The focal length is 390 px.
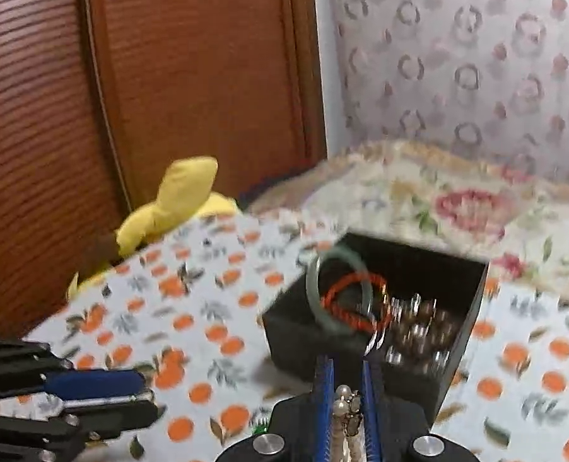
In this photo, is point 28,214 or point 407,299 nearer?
point 407,299

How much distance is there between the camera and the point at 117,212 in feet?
3.103

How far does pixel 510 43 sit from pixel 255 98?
4.410 ft

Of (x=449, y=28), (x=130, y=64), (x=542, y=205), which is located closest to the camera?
(x=130, y=64)

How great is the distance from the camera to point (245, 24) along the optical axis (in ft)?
3.570

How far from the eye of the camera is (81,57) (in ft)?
2.501

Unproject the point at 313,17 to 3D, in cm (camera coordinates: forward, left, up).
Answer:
(196.3, -12.0, 121.0)

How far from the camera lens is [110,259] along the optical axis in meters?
0.631

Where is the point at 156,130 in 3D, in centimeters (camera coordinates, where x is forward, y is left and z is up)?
(94.6, 33.4, 26.2)

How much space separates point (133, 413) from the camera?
17.7cm

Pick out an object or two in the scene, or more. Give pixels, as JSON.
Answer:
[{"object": "pearls", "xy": [347, 454]}]

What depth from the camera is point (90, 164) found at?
0.857 m

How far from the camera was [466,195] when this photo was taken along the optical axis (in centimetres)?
112.3

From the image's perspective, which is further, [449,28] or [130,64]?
[449,28]

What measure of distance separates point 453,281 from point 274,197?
2.921 feet

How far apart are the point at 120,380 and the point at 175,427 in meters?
0.075

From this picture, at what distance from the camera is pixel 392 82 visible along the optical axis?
2062mm

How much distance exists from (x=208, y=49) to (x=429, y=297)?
3.190 ft
